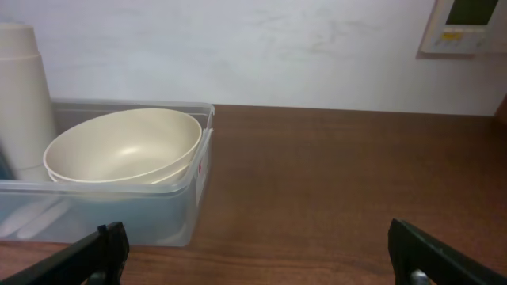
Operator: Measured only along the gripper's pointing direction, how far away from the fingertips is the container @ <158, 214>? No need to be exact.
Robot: 5 in.
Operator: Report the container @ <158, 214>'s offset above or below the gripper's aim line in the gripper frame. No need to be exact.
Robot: It's 4 in down.
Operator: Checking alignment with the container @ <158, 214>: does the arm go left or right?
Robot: Left, that's it.
